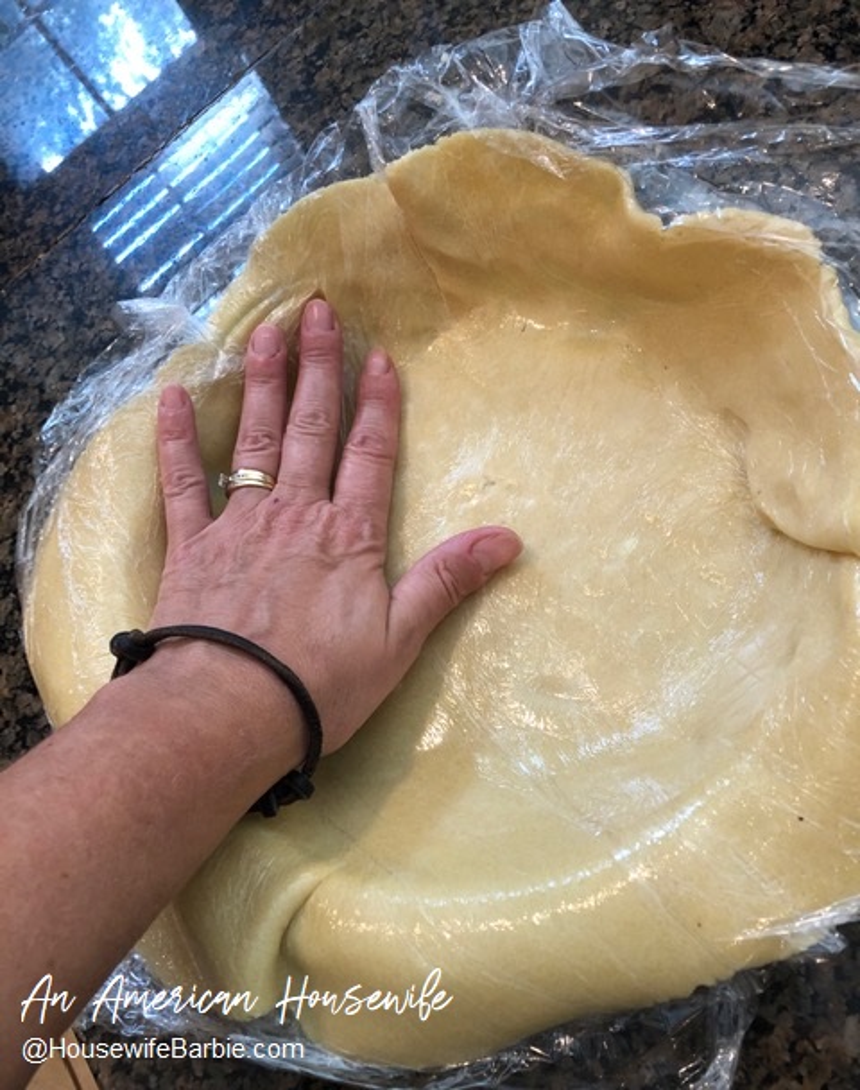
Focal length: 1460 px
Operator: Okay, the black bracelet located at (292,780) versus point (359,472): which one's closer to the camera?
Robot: The black bracelet located at (292,780)
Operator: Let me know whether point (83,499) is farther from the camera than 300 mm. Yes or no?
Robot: Yes
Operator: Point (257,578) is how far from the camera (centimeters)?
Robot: 57.3 cm
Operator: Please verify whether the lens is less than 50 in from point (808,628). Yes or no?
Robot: Yes
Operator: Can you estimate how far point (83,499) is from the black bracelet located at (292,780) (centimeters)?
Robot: 15.9 cm
